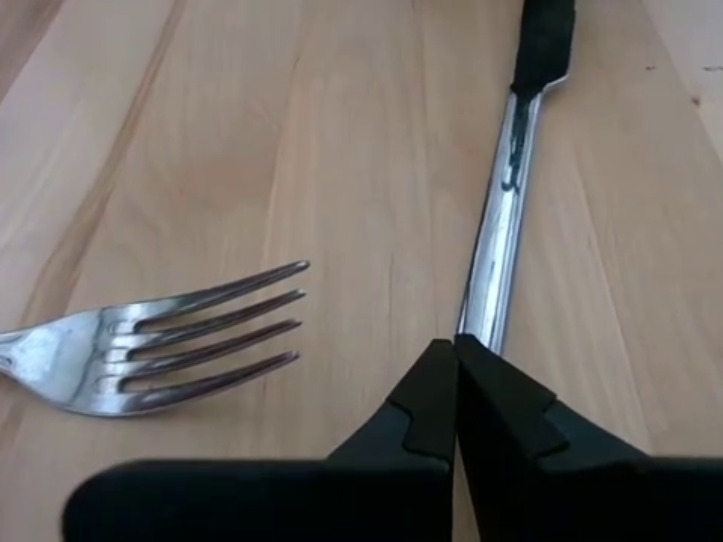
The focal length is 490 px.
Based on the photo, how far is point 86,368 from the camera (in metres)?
0.110

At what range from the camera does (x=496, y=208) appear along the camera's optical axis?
0.127m

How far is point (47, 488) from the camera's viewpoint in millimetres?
101

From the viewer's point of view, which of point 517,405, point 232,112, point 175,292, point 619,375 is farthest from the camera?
point 232,112

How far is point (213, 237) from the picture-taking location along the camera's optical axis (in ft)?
0.413

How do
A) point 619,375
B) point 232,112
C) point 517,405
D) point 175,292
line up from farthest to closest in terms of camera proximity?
point 232,112 > point 175,292 > point 619,375 > point 517,405

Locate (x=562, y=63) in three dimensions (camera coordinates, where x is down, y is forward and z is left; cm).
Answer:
(-6.5, 14.6, -6.3)

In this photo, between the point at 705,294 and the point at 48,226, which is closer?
the point at 705,294

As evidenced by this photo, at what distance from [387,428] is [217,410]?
2.15 inches

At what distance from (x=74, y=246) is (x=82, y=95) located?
0.057 m

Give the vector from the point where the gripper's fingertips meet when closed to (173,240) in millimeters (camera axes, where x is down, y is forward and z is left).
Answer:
(-27, 19, 67)

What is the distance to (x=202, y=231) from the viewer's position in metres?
0.127

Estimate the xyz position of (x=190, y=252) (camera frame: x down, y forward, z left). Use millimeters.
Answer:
(-5, 124, 42)

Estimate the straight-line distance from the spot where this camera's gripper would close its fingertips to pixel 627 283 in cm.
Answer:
4.5

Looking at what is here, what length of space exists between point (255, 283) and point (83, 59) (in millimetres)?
106

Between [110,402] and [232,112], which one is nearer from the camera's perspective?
[110,402]

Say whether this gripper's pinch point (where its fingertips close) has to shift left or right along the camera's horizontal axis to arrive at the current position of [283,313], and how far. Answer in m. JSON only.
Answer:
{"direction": "left", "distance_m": 0.038}

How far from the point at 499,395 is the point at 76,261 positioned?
0.106 metres

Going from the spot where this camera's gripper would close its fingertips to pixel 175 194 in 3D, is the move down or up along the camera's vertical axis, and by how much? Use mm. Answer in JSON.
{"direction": "up", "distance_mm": 39}

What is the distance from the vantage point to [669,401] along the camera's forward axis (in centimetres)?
9.4

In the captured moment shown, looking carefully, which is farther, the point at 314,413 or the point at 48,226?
the point at 48,226

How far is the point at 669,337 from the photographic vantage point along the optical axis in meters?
0.101

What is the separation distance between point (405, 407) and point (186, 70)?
13.7cm

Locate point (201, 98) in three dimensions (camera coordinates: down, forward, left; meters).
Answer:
(-0.053, 0.153, 0.049)

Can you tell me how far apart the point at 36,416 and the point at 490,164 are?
0.410 ft

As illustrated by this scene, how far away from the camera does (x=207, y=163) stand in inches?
5.47

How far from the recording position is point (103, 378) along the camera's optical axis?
0.360 ft
